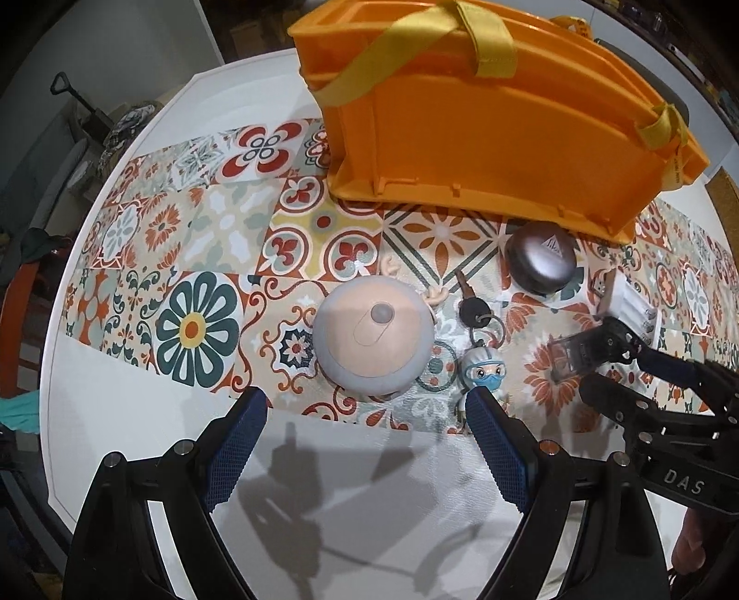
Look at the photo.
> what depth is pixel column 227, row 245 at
8.5 inches
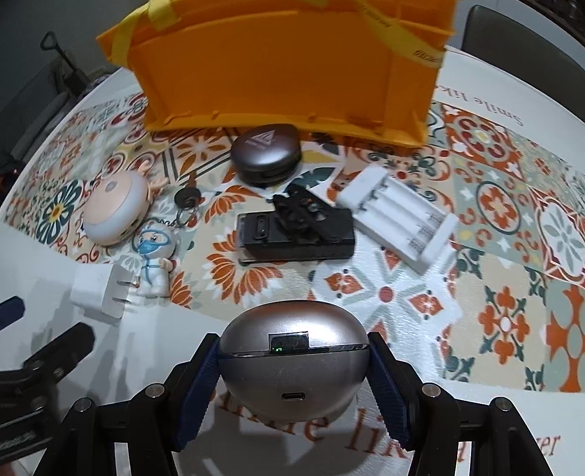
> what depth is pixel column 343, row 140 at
8.7 inches
